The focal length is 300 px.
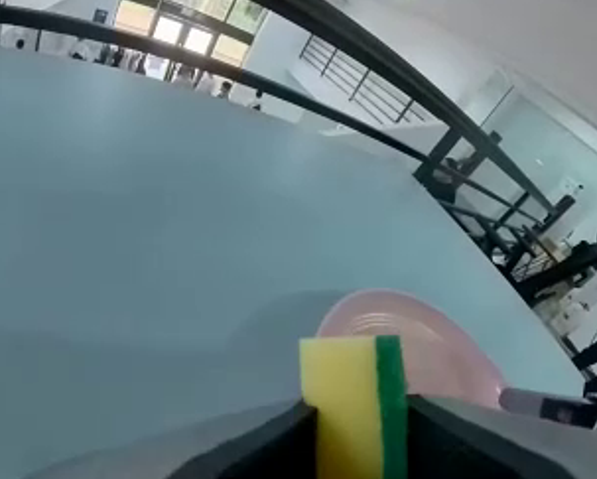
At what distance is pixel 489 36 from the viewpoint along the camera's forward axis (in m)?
3.362

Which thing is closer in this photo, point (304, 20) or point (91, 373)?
point (91, 373)

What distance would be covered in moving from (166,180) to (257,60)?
7.457 m

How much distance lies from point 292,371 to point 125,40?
674mm

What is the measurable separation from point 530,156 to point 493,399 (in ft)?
17.425

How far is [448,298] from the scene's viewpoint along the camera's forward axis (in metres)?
0.430

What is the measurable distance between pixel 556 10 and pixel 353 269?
199.56 inches

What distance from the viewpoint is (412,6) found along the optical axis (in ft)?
14.156

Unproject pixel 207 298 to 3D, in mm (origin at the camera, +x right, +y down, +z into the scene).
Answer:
(-74, 47, 238)

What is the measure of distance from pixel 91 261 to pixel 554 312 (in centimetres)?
466.9

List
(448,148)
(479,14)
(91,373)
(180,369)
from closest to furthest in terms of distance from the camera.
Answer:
(91,373), (180,369), (448,148), (479,14)

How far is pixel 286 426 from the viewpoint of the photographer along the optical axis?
0.266 ft

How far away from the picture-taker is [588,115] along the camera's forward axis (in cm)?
246.5

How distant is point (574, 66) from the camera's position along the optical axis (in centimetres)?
250.4

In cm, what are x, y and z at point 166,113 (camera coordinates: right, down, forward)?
(-20.5, -19.1, 43.4)

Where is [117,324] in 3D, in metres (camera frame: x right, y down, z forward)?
(-0.125, 0.056, 0.190)

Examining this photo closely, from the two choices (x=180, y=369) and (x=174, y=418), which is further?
(x=180, y=369)

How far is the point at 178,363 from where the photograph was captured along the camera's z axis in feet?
0.617

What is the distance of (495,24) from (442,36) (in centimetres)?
99.8

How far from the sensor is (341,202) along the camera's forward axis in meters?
0.496

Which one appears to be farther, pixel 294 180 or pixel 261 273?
pixel 294 180

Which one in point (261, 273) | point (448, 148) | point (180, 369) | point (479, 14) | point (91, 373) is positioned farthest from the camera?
point (479, 14)

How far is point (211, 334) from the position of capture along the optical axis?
0.216 meters
